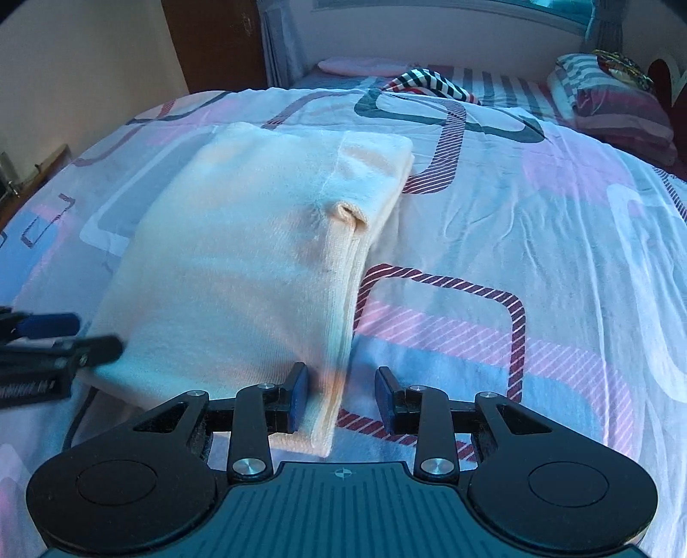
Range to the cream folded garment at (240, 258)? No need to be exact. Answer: 18 cm
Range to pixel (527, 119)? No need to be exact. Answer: 33 cm
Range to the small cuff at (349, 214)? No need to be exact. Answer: 17 cm
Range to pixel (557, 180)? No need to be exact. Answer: 24 cm
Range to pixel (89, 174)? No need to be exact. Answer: 39 cm
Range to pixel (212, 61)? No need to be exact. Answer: 175 cm
